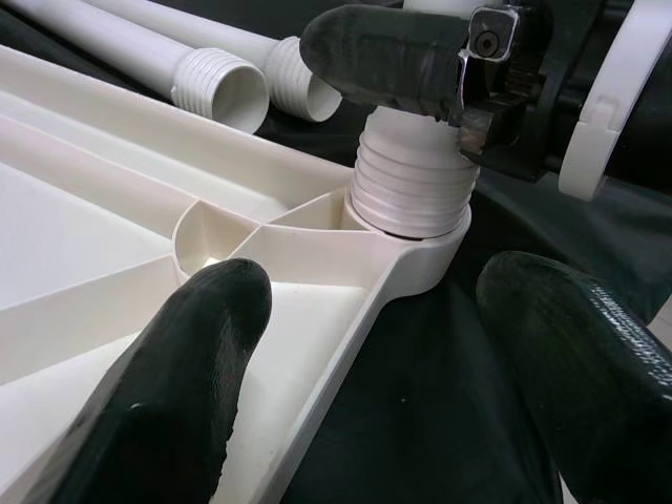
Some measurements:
<question>What's nearer the camera in this picture, pixel (439,429) or the corner socket at (428,265)? Answer in a sentence.</question>
<answer>It's pixel (439,429).</answer>
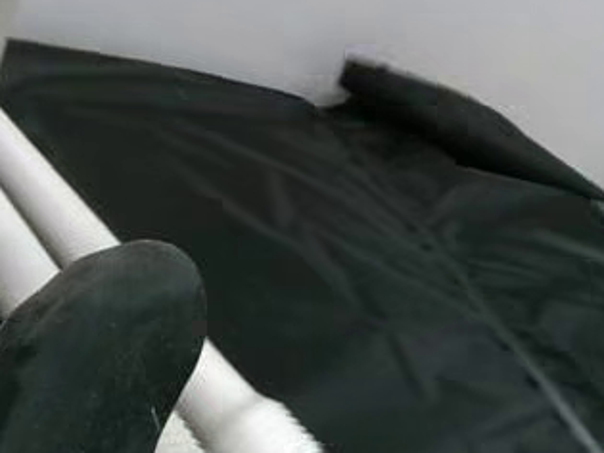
<question>What's nearer the camera in this picture, the spare leg at (94,267) or pixel (280,233)? Answer in a sentence.</question>
<answer>It's the spare leg at (94,267).</answer>
